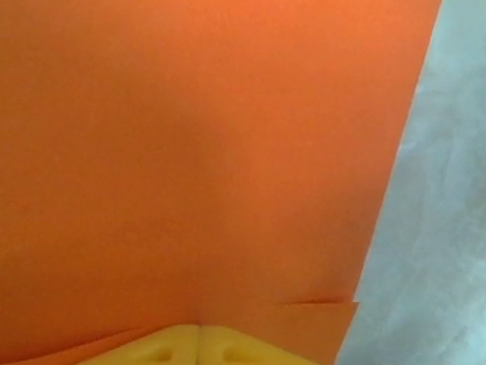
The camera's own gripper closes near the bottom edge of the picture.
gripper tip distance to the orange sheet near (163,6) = 6 cm.
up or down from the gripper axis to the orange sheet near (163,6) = Up.
